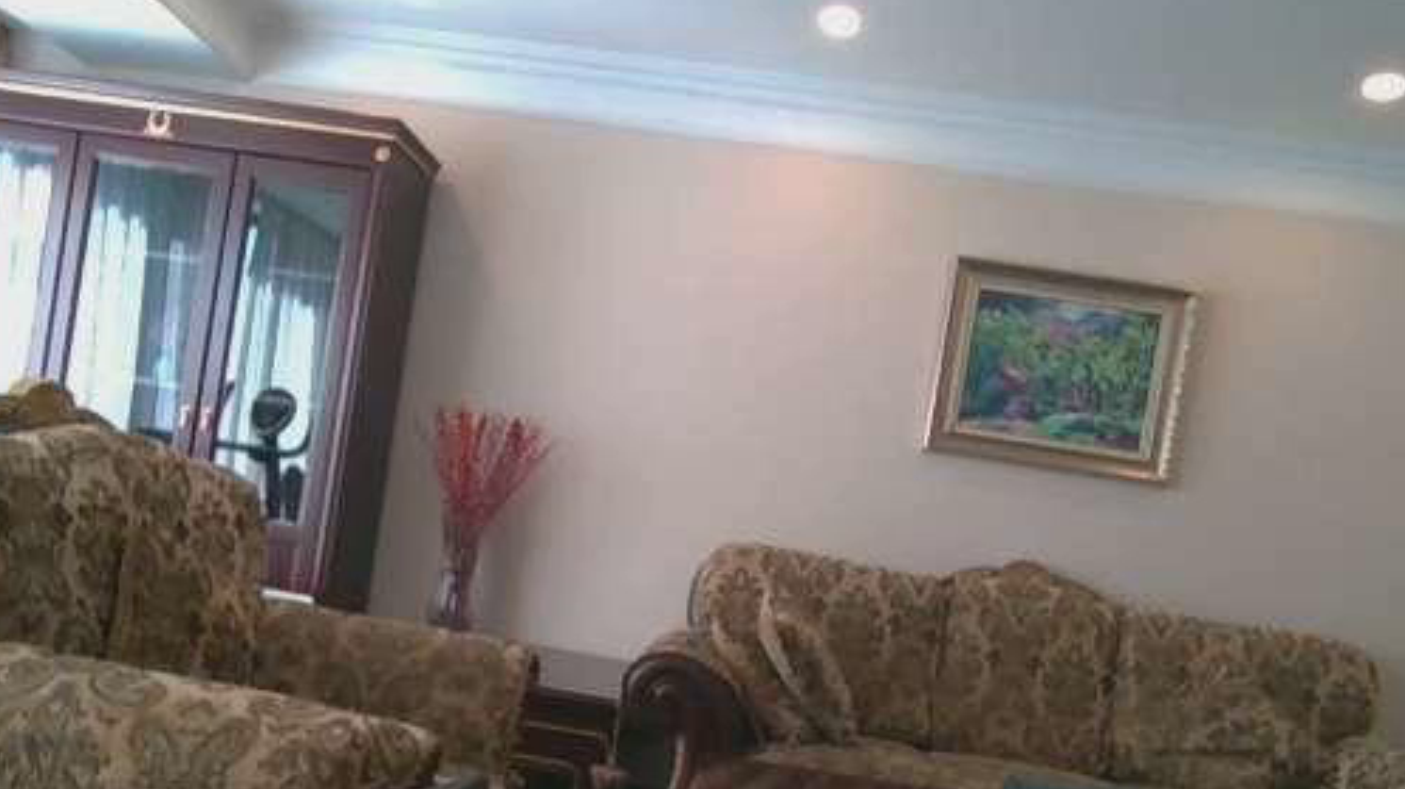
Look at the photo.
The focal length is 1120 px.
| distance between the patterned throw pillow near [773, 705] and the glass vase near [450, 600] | 1.235 m |
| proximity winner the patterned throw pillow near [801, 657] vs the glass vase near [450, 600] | The patterned throw pillow |
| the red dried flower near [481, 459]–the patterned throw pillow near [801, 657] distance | 1.363 m |
